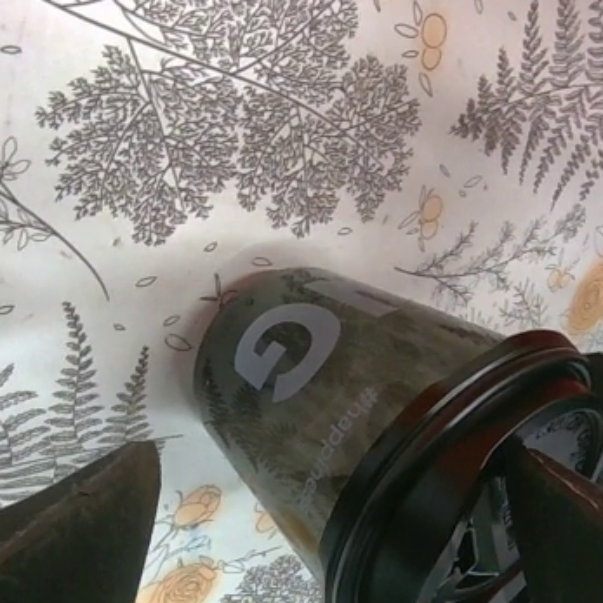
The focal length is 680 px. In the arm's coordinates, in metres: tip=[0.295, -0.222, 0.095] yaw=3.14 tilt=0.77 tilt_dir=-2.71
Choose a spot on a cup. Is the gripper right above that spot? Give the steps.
Cup: pixel (320, 424)
Going straight down, the gripper lands at: (333, 460)
Error right in the picture ≈ 0.004 m
Error up in the picture ≈ 0.003 m
Picture right, in the arm's axes = (cos(yaw), sin(yaw)) = (cos(3.14), sin(3.14)) = (-1.000, 0.002)
Picture up, in the arm's axes = (-sin(yaw), cos(yaw)) = (-0.002, -1.000)
Move = error right × picture right + error up × picture up = 0.004 × (-1.000, 0.002) + 0.003 × (-0.002, -1.000) = (-0.004, -0.003) m
Target = tip + move = (0.295, -0.222) + (-0.004, -0.003) = (0.291, -0.225) m
Length of the move = √((-0.004)² + (-0.003)²) = 0.005 m
Lined up (within 0.02 m)? 0.005 < 0.02, so yes
